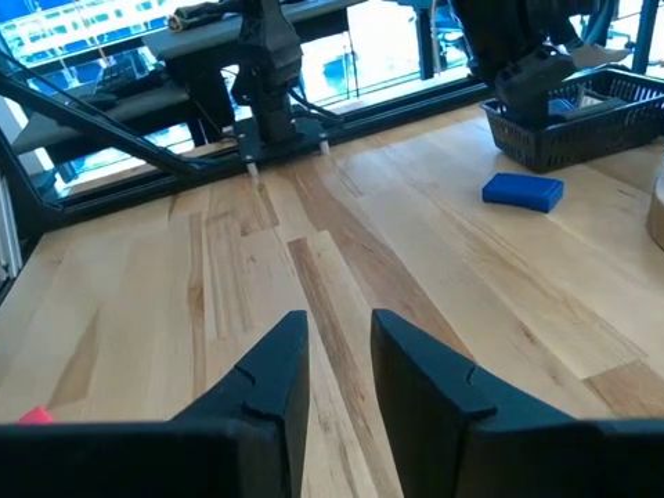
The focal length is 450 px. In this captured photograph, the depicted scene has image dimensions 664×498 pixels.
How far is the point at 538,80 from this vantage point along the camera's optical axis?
413 mm

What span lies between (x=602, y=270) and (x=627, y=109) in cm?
20.1

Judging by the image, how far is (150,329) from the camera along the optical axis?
37.8 cm

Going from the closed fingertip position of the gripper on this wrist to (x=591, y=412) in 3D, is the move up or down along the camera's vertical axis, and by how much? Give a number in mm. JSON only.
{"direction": "down", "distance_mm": 69}

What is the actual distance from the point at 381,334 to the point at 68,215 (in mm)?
640

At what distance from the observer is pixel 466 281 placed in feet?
1.16

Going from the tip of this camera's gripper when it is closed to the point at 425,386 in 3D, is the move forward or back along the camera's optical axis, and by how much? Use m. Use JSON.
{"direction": "back", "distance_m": 0.038}

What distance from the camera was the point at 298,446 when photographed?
0.08 m

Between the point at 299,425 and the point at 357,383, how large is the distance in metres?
0.22

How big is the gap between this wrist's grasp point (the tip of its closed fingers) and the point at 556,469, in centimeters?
6.9

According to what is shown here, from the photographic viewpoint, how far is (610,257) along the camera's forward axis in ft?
1.13

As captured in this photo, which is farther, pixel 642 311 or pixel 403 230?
pixel 403 230

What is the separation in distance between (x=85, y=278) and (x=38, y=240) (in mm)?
181

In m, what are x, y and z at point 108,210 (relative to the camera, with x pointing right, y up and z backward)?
(-0.317, 0.054, -0.614)

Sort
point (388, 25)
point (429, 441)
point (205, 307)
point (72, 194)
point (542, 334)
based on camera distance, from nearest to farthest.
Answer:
point (429, 441) → point (542, 334) → point (205, 307) → point (72, 194) → point (388, 25)

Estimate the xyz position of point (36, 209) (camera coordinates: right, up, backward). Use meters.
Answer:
(-0.404, 0.054, -0.583)

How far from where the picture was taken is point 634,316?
295mm

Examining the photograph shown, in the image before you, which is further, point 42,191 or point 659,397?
point 42,191

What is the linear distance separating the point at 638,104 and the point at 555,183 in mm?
121

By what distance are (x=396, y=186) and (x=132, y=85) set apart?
0.73 m

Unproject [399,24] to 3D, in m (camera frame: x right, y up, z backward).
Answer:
(0.442, 1.496, -3.008)

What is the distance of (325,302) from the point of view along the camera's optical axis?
365 mm

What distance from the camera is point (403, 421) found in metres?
0.08

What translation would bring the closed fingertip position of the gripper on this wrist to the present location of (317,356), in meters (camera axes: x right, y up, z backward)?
(-0.014, -0.057, -0.207)

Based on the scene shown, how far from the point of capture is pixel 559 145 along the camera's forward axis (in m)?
0.45

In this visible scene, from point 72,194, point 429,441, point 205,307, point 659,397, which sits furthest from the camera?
point 72,194

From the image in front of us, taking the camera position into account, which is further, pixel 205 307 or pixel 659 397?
pixel 205 307
